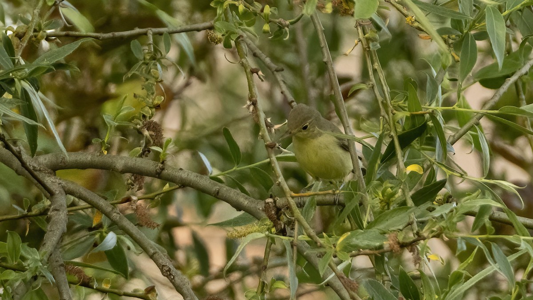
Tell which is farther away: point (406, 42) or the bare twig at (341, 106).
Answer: Point (406, 42) is further.
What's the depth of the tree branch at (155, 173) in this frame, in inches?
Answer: I'd estimate 23.8 inches.
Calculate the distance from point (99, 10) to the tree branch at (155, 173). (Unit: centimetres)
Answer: Roughly 25.3 centimetres in a straight line.
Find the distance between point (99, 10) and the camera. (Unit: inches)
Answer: It's about 31.6 inches away.
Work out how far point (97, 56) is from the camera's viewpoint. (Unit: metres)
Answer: 0.805 metres.
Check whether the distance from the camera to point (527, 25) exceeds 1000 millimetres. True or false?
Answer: false
